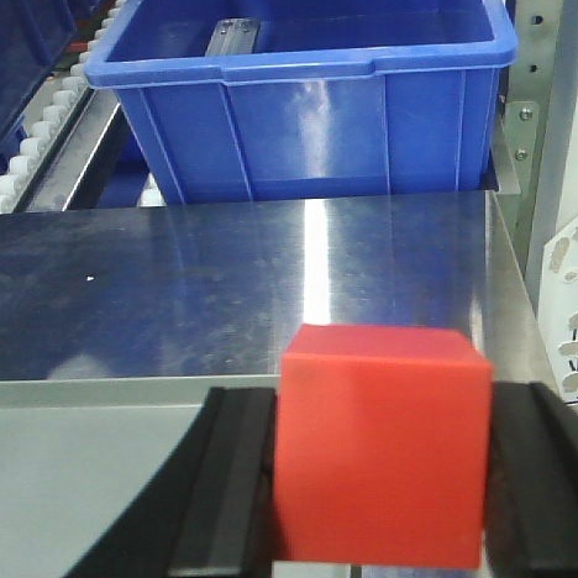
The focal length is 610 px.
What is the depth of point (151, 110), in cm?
51.1
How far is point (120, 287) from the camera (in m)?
0.478
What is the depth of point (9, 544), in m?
0.312
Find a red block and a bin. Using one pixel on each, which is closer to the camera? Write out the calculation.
Red block: pixel (384, 410), depth ≈ 9.5 cm
Bin: pixel (363, 90), depth ≈ 50.3 cm
Comparison: 9.5 < 50.3
Closer to the camera: red block
